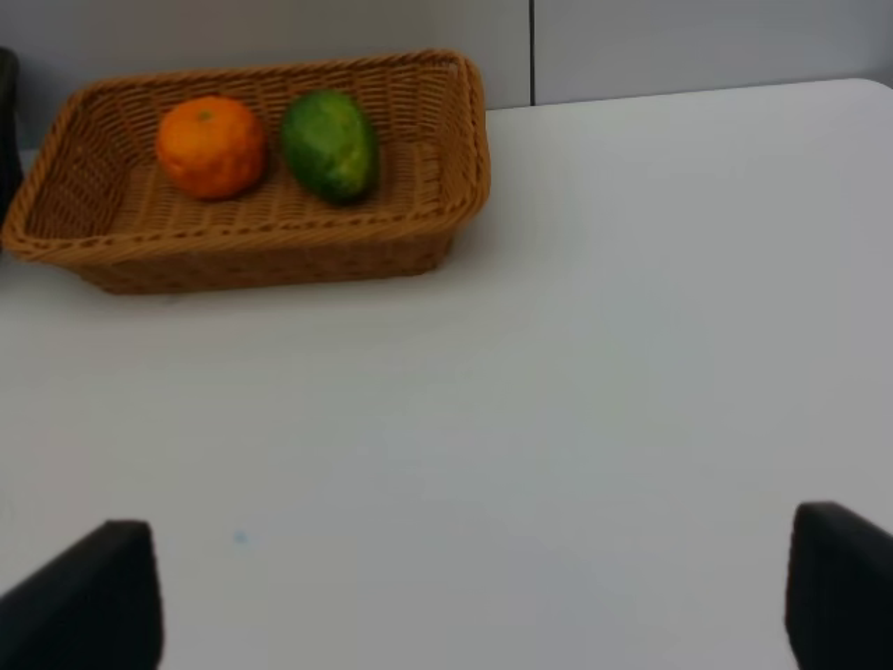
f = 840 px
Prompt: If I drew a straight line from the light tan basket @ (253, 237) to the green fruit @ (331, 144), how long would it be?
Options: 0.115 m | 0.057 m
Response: 0.115 m

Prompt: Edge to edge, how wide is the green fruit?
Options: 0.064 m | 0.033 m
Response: 0.064 m

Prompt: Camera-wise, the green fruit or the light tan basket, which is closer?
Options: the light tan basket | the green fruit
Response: the light tan basket

